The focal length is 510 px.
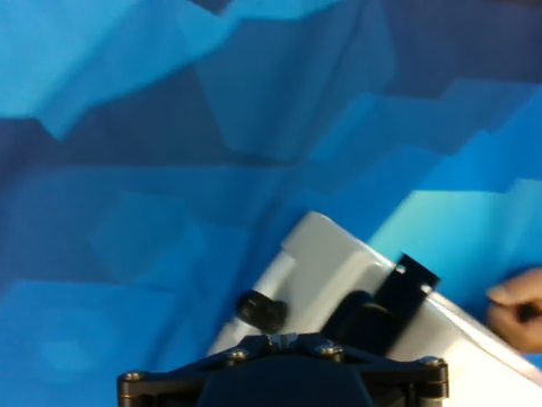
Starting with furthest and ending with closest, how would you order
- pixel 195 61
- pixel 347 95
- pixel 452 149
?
pixel 452 149 > pixel 347 95 > pixel 195 61

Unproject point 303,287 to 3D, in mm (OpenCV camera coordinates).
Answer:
(25, 65, 392)

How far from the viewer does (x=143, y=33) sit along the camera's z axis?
1.182 ft

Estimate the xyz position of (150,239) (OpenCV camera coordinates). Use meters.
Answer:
(-0.096, 0.029, 0.413)

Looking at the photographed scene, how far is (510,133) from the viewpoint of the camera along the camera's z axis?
49.2 cm

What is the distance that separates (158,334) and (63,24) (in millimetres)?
254

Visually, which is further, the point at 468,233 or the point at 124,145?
the point at 468,233

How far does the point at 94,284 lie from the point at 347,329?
21.2cm

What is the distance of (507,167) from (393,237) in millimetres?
137

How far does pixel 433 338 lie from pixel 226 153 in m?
0.209

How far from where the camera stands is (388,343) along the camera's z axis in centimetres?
31.1

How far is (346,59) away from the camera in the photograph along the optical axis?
414 mm

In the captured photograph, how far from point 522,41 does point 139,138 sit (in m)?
0.350

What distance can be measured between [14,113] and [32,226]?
8.3cm

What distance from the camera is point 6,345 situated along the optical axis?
0.406 meters

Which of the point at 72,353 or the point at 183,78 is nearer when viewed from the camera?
the point at 183,78

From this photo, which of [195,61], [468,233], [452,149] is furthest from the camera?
[468,233]

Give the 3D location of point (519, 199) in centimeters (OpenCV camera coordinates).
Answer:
(25.8, -0.4, 52.2)

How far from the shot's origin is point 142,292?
0.427 metres

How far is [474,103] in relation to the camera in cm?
46.8

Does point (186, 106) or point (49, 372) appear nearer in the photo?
point (186, 106)

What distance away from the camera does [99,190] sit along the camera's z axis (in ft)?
1.272

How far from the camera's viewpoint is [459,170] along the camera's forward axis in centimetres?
48.6
